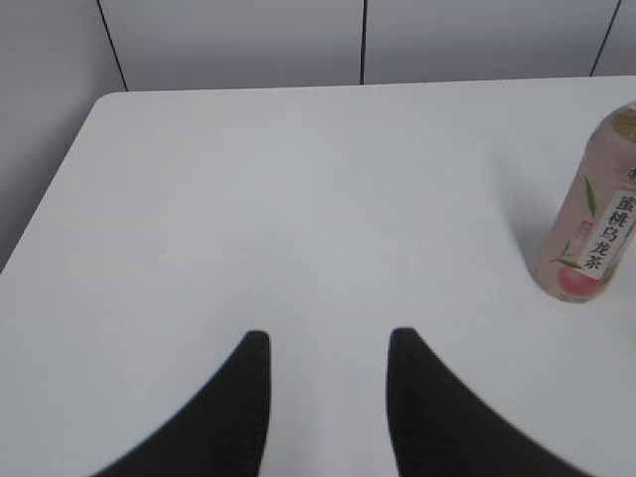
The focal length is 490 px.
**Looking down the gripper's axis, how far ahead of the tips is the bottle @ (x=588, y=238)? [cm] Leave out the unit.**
26.4

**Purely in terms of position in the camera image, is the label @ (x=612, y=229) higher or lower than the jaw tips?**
higher

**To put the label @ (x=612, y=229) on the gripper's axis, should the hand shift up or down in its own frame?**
down

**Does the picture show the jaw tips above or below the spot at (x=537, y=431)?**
above

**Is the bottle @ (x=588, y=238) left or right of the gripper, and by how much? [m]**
right by 0.211

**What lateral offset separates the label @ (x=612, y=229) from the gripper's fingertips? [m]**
right by 0.223

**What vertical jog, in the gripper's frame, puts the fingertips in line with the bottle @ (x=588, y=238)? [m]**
down by 0.077

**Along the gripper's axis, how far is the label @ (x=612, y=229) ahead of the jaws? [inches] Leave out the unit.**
10.1

